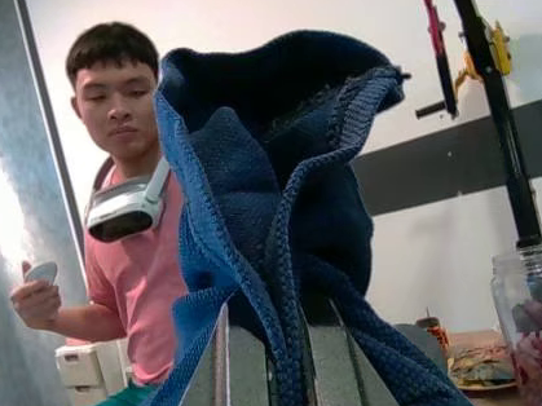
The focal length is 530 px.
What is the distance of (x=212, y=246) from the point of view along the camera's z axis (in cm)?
10.3

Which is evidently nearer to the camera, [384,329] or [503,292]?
[384,329]

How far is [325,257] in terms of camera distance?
114mm

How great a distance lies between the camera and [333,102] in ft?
0.430

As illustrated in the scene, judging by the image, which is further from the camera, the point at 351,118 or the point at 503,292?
the point at 503,292

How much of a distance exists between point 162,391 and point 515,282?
0.867 m

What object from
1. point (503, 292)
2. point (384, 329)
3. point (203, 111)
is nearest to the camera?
point (384, 329)

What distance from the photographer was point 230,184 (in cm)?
11.6

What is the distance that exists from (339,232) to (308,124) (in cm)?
3.1

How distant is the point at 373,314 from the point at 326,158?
0.110 ft

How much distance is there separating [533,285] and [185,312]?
83.7cm

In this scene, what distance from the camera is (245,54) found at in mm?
141

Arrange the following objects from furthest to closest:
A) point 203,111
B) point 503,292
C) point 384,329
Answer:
1. point 503,292
2. point 203,111
3. point 384,329

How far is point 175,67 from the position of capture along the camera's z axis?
138 mm

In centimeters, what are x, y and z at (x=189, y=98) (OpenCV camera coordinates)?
(-2.3, -2.8, 14.1)

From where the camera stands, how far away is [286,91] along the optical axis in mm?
143

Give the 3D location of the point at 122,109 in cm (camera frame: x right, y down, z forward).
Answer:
(-26.1, -16.3, 89.2)

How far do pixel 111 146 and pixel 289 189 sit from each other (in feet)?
2.891

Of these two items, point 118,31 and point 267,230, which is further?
point 118,31

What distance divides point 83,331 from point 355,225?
102.8cm

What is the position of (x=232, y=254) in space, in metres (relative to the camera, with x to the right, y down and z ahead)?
(-0.007, 0.009, 0.094)

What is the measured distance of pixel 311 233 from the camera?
11.2 centimetres

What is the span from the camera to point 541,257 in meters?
0.836
